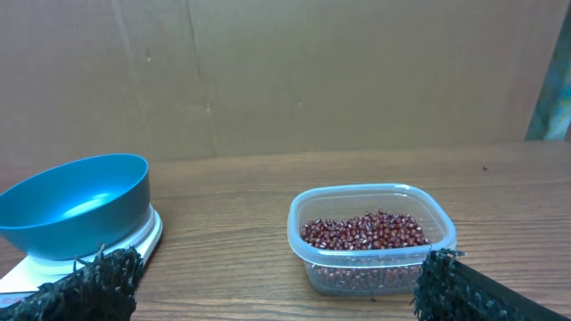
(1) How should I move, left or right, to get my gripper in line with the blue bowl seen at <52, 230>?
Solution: left
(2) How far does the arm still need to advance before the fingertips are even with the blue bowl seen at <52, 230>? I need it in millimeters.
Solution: approx. 155 mm
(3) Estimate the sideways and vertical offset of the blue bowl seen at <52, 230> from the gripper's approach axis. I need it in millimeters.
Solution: 229 mm left, 111 mm down
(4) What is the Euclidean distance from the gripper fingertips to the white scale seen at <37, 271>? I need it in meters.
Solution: approx. 0.375 m
